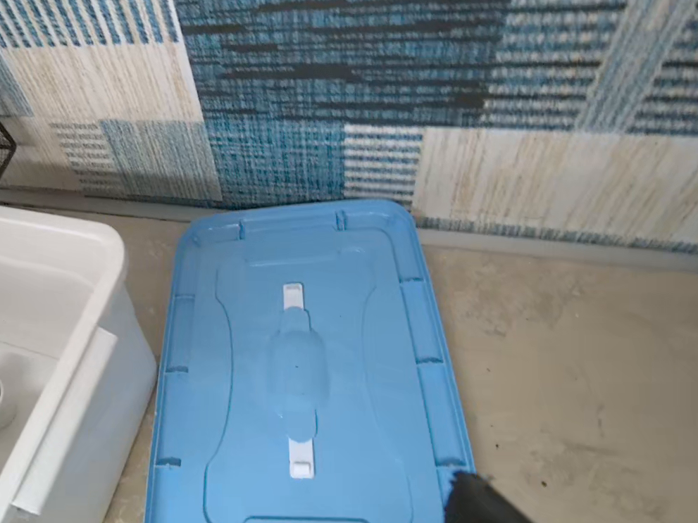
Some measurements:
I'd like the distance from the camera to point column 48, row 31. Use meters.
I'd estimate 0.39 m.

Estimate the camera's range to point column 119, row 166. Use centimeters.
52 cm.

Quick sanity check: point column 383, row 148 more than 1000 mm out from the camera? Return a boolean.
False

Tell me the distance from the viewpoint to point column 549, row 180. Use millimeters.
The camera is 487 mm from point column 549, row 180.

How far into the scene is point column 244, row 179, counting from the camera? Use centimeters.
It's roughly 52 cm from the lens.

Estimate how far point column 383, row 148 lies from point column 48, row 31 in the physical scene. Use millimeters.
339 mm

